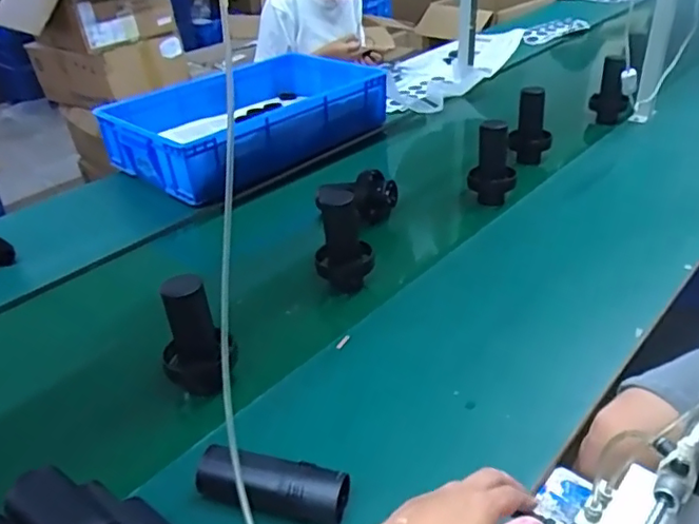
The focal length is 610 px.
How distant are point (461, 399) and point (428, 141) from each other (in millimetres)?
1146

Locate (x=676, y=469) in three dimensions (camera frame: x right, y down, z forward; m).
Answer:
(0.240, 0.152, 0.446)

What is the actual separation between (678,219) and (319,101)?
32.60 inches

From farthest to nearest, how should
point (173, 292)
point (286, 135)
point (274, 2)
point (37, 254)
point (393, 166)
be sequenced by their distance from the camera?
point (274, 2) → point (393, 166) → point (286, 135) → point (37, 254) → point (173, 292)

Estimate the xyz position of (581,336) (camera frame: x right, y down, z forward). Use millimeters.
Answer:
(355, 115, 931)

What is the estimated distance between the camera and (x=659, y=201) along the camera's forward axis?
48.83 inches

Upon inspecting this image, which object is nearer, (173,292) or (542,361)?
(173,292)

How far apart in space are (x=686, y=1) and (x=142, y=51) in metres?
1.860

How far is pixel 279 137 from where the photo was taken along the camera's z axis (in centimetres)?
139.9

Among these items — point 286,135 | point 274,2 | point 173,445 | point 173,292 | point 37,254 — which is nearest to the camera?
point 173,292

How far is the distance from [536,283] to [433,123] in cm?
87.1

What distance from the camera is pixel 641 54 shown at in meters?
1.600

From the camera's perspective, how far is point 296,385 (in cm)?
81.0

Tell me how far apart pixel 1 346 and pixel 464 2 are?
1557mm

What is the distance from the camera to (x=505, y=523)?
0.492 metres

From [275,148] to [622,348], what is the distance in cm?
85.4

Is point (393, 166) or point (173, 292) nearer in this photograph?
point (173, 292)

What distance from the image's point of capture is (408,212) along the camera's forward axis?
6.376 feet

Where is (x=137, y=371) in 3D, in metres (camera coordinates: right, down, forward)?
(-0.311, 0.161, 0.888)

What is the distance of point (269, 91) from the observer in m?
1.782

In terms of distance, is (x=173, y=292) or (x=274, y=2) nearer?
(x=173, y=292)

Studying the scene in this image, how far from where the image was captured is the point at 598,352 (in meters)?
0.894

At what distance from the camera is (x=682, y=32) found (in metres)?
1.552
